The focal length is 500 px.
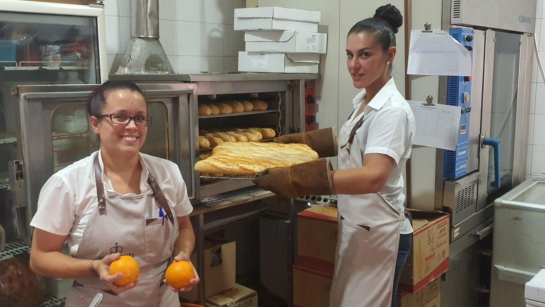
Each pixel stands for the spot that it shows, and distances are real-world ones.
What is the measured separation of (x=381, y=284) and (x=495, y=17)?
1.82m

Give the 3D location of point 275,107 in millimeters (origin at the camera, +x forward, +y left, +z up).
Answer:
(3165, -18, 289)

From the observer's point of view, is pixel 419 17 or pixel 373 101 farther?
pixel 419 17

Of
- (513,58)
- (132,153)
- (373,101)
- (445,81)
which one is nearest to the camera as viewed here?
(132,153)

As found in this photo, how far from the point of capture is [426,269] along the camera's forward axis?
2630mm

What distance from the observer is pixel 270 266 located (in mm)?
3435

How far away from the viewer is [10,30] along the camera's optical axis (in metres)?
2.19

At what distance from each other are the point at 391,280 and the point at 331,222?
66cm

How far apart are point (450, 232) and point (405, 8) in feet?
4.20

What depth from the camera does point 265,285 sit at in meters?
3.48

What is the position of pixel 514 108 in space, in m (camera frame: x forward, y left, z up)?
(3.34, -1.61, 0.30)

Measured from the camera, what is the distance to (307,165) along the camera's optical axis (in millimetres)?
1933

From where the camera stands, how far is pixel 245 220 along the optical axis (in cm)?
325

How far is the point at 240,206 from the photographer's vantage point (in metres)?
3.20

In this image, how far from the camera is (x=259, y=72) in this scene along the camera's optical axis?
128 inches

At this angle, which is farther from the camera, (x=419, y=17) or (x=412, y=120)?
(x=419, y=17)

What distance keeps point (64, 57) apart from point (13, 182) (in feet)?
2.51

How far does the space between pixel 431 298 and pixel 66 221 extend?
2050mm

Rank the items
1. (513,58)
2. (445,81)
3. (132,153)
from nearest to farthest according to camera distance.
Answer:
(132,153), (445,81), (513,58)

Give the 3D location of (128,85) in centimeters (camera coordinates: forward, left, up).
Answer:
(172, 50, 23)

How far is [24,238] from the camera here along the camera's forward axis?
1982mm

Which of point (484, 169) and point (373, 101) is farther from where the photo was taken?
point (484, 169)

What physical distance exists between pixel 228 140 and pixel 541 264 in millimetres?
1936
